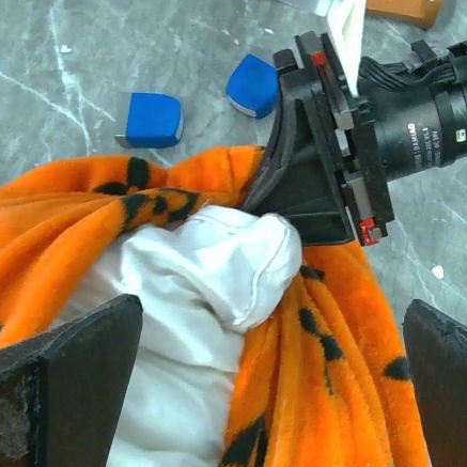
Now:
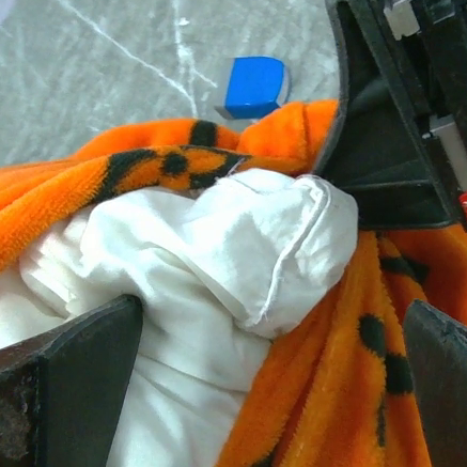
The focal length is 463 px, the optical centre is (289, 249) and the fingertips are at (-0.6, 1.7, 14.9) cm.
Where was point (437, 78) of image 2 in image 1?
[355, 150]
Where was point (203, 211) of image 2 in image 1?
[203, 240]
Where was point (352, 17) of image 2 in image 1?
[302, 110]
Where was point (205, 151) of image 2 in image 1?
[174, 192]
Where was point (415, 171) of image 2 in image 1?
[326, 205]
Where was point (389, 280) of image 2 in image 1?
[305, 282]
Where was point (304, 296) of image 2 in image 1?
[271, 299]
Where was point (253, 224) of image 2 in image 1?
[242, 251]
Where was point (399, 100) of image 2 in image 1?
[326, 162]
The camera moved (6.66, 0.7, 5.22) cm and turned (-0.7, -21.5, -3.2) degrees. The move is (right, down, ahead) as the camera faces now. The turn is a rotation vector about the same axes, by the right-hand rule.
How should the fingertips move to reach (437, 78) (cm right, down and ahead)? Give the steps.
Same point in image 1: (355, 150)
Lens distortion: small
Corrected for the turn = (355, 150) rotated by (0.7, 21.5, 3.2) degrees = (559, 139)
Parallax in x = 559 − 437 = 122 px
Pixels from centre = 559 − 289 = 270 px
Depth = (focal length × move right − pixels from centre × move ahead) ÷ parallax = (463 × 6.66 − 270 × 5.22) ÷ 122 = (3083.58 − 1409.4) ÷ 122 = 1674.18 ÷ 122 = 13.7 cm
Right of the camera = (x − centre x) × depth ÷ focal length = (437 − 289) × 13.7 ÷ 463 = 4.4 cm
Down from the camera = (y − centre y) × depth ÷ focal length = (78 − 249) × 13.7 ÷ 463 = -5.1 cm
Offset = (right, down, depth) − fingertips = (4.4, -5.1, 13.7) − (-0.6, 1.7, 14.9) = (5.0, -6.8, -1.2) cm
Between the fingers? no
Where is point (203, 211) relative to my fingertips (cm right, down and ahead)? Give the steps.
Same point in image 1: (203, 240)
Lens distortion: small
Corrected for the turn = (203, 240) rotated by (0.7, 21.5, 3.2) degrees = (380, 234)
Parallax in x = 380 − 203 = 177 px
Pixels from centre = 380 − 289 = 91 px
Depth = (focal length × move right − pixels from centre × move ahead) ÷ parallax = (463 × 6.66 − 91 × 5.22) ÷ 177 = (3083.58 − 475.02) ÷ 177 = 2608.56 ÷ 177 = 14.7 cm
Right of the camera = (x − centre x) × depth ÷ focal length = (203 − 289) × 14.7 ÷ 463 = -2.7 cm
Down from the camera = (y − centre y) × depth ÷ focal length = (211 − 249) × 14.7 ÷ 463 = -1.2 cm
Offset = (right, down, depth) − fingertips = (-2.7, -1.2, 14.7) − (-0.6, 1.7, 14.9) = (-2.1, -2.9, -0.2) cm
Between the fingers? no
